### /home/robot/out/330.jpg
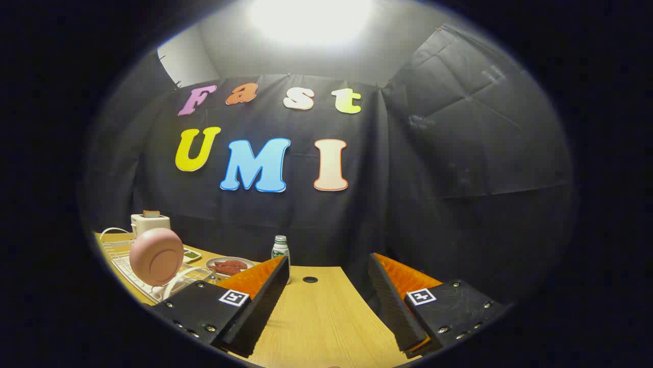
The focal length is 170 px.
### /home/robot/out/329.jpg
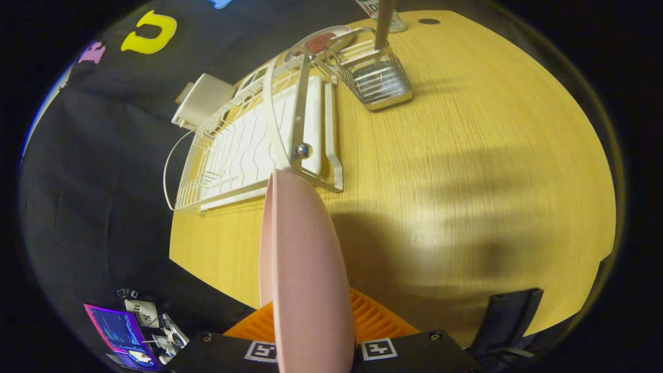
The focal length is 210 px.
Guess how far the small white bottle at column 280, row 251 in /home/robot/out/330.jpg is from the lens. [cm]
46.0 cm.
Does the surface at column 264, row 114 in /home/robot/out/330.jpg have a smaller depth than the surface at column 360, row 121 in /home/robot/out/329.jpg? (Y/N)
N.
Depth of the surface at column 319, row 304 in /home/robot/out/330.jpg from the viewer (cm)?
31.8 cm.
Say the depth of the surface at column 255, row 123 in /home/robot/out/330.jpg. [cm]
80.4 cm.
